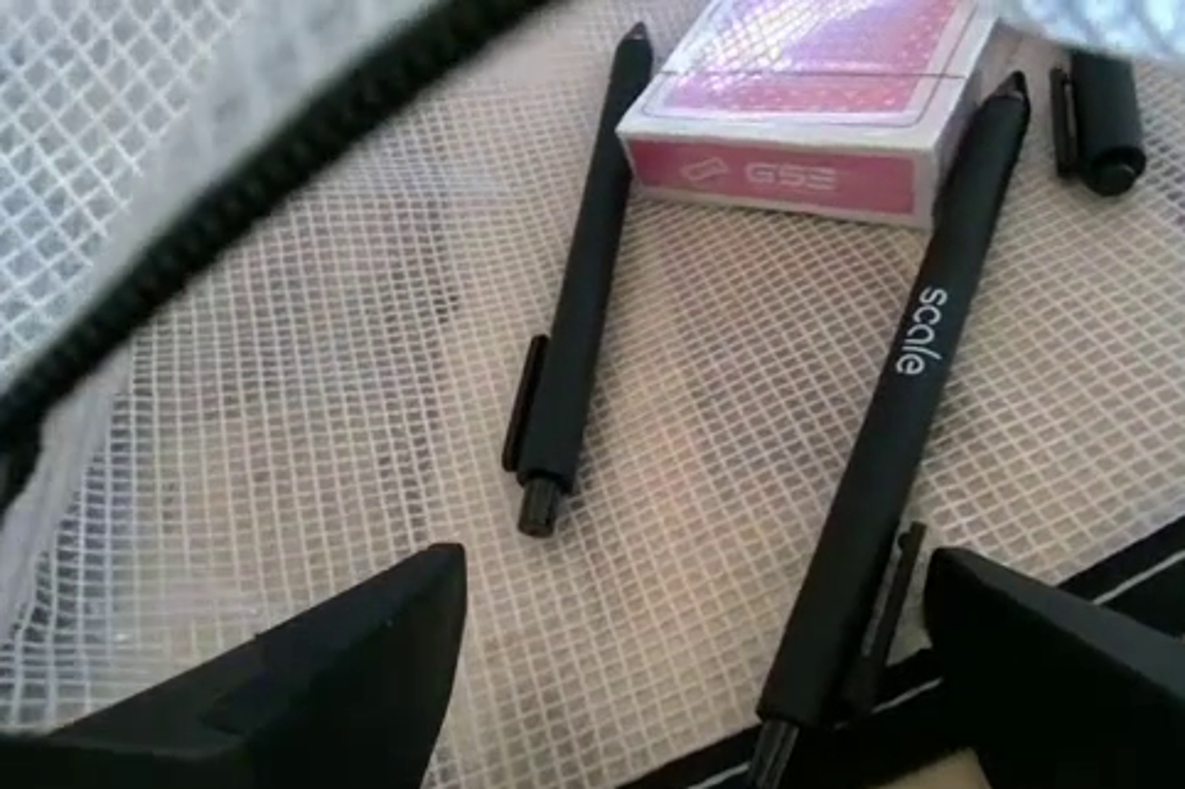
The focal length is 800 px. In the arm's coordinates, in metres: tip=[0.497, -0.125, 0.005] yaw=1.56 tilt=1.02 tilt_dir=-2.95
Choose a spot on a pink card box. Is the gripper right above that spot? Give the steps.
Pink card box: pixel (807, 111)
Where the gripper would land: (710, 597)
Gap right in the image ≈ 0.027 m
Gap up in the image ≈ 0.079 m
Image right, in the arm's axes = (cos(yaw), sin(yaw)) = (cos(1.56), sin(1.56)) = (0.011, 1.000)
Image up, in the arm's axes = (-sin(yaw), cos(yaw)) = (-1.000, 0.011)
Move = gap right × image right + gap up × image up = 0.027 × (0.011, 1.000) + 0.079 × (-1.000, 0.011) = (-0.079, 0.028) m
New position = tip + move = (0.497, -0.125) + (-0.079, 0.028) = (0.418, -0.097) m
Distance to move = √((-0.079)² + 0.028²) = 0.084 m
Lined up (within 0.02 m)? 0.084 ≥ 0.02, so no
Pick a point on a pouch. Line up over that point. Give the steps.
Pouch: pixel (207, 369)
Where the gripper would land: (710, 597)
Gap right in the image ≈ -0.106 m
Gap up in the image ≈ 0.066 m
Image right, in the arm's axes = (cos(yaw), sin(yaw)) = (cos(1.56), sin(1.56)) = (0.011, 1.000)
Image up, in the arm's axes = (-sin(yaw), cos(yaw)) = (-1.000, 0.011)
Move = gap right × image right + gap up × image up = -0.106 × (0.011, 1.000) + 0.066 × (-1.000, 0.011) = (-0.067, -0.105) m
New position = tip + move = (0.497, -0.125) + (-0.067, -0.105) = (0.430, -0.230) m
Distance to move = √((-0.067)² + (-0.105)²) = 0.125 m
Lined up before the move (within 0.02 m)? 0.125 ≥ 0.02, so no
